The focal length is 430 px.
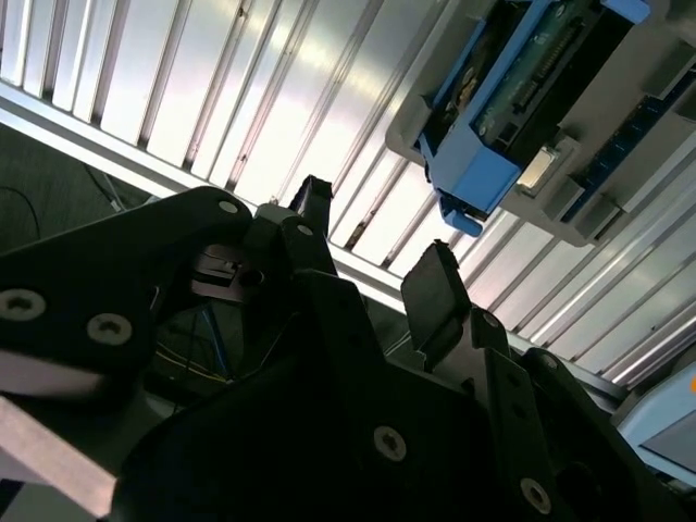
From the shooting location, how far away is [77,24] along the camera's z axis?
0.318m

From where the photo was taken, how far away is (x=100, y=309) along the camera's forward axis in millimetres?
65

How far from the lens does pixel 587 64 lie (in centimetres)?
17.5

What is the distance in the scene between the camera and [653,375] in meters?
0.466

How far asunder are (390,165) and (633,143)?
0.589 feet

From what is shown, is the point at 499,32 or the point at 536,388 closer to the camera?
the point at 536,388

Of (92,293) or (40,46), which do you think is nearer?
(92,293)

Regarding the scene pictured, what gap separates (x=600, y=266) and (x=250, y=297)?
1.314 feet

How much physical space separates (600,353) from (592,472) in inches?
17.10

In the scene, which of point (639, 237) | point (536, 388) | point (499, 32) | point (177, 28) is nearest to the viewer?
point (536, 388)

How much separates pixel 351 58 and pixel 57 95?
240mm

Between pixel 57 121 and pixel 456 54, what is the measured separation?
0.325 m

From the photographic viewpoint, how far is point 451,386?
3.70 inches

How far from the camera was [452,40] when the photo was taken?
1.003 ft

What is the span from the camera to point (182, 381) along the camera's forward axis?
65.39 inches

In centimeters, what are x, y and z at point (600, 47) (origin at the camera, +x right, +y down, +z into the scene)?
(10.2, -8.5, 17.1)

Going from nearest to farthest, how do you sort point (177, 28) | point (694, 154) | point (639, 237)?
point (177, 28), point (694, 154), point (639, 237)

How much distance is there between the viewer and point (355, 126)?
1.143ft

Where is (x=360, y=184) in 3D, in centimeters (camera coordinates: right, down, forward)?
(1.3, -6.5, 37.4)

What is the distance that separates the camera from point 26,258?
67mm

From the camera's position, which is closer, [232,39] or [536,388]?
[536,388]

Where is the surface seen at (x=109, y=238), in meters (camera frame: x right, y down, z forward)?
(-0.043, -0.004, 0.079)

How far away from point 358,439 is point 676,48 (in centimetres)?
37.5
